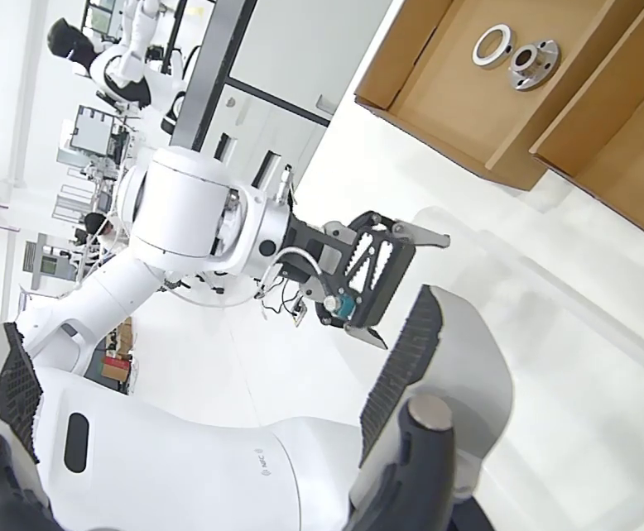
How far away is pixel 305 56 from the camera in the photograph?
1007 millimetres

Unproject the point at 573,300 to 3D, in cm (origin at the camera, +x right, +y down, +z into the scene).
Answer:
(22.7, 3.3, 41.2)

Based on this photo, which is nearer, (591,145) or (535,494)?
(535,494)

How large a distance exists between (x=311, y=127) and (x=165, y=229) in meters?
0.860

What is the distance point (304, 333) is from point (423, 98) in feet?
5.139

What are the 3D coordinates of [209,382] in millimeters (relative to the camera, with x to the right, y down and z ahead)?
(-857, 884, 2824)

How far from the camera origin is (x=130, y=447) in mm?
365

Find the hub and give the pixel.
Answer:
(532,63)

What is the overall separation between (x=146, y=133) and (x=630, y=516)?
4.005 meters

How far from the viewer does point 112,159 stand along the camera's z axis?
3.490 meters

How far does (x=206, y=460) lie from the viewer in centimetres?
41.7

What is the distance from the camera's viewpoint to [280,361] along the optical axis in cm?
218.9

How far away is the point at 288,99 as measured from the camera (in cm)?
104.4

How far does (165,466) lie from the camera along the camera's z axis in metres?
0.377

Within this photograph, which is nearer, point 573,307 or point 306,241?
point 306,241

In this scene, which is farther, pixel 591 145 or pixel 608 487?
pixel 591 145

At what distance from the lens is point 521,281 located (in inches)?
17.93

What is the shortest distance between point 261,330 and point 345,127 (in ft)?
5.955
